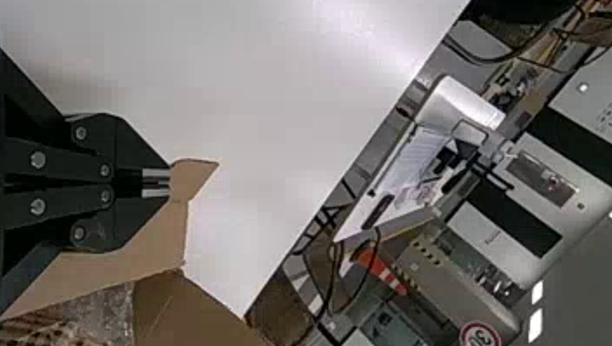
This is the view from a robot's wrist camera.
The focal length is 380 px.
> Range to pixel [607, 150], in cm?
About 704.1 centimeters
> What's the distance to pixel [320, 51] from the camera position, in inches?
About 13.9 inches
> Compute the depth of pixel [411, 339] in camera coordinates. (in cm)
About 826.8 centimeters
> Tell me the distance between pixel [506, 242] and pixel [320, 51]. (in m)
About 9.255 meters
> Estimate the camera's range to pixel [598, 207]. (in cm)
About 738.4 centimeters
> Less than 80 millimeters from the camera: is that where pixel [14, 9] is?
No
